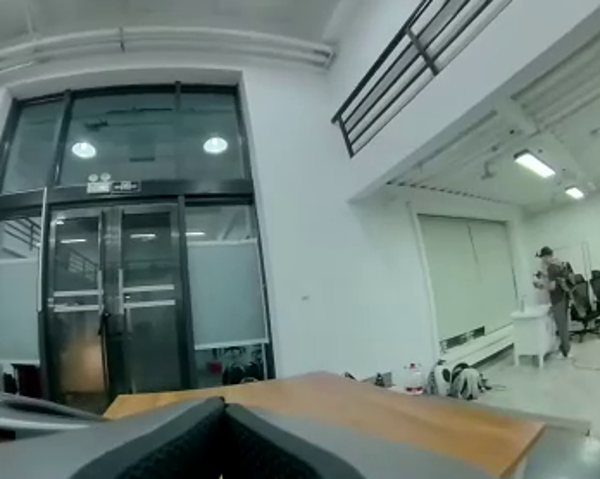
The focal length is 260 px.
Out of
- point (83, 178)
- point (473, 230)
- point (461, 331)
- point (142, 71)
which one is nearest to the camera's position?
point (83, 178)

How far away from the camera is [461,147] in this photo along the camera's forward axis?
2867mm

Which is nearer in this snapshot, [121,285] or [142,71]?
[121,285]

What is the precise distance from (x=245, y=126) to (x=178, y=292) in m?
2.267

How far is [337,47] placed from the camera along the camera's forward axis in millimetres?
3524

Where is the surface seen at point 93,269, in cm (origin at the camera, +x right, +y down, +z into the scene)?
(-210.9, 26.7, 215.1)

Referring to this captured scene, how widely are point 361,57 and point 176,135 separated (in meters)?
2.532

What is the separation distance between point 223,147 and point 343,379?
307.2cm

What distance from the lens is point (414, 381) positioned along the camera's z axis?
9.285ft

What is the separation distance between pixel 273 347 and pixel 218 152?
246.7 centimetres

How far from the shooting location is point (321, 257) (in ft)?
9.785

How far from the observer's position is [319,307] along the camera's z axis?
281.4 cm

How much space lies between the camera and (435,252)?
13.051ft

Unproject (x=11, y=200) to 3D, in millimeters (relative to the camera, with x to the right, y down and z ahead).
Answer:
(-3208, -595, 1861)

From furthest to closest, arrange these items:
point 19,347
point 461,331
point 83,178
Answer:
1. point 461,331
2. point 83,178
3. point 19,347

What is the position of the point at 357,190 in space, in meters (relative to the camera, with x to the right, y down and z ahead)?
(0.689, -0.582, 3.196)

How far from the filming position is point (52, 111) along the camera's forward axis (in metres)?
2.424

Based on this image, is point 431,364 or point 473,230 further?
point 473,230

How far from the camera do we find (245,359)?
8.585 ft

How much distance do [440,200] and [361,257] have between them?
198.2cm

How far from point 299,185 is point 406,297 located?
6.336 feet

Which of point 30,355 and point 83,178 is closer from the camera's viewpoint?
point 30,355

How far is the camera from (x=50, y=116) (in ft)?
7.871
